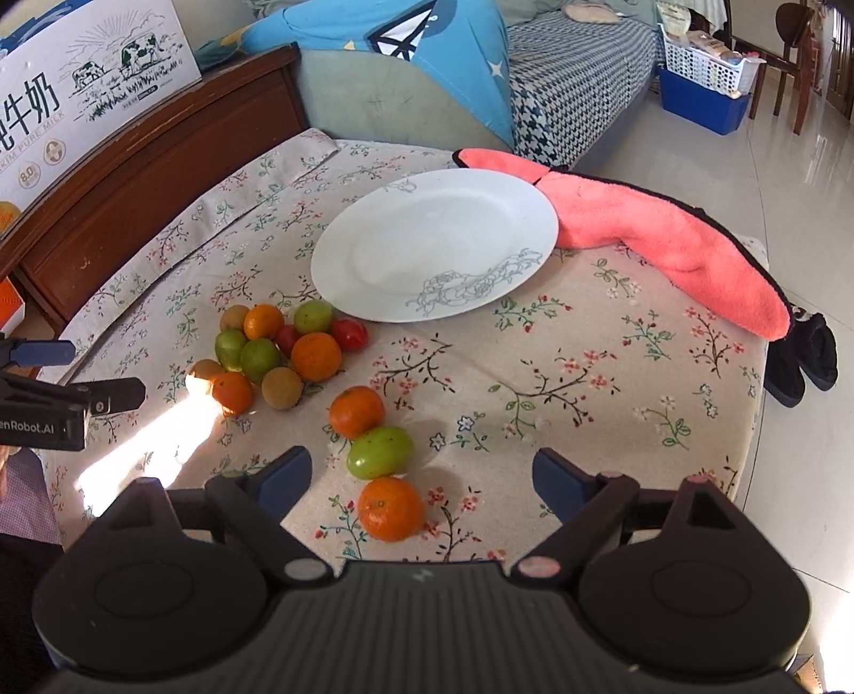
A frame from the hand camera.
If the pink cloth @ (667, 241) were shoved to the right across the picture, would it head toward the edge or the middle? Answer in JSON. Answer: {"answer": "the edge"}
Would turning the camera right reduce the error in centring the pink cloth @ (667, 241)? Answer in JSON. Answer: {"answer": "yes"}
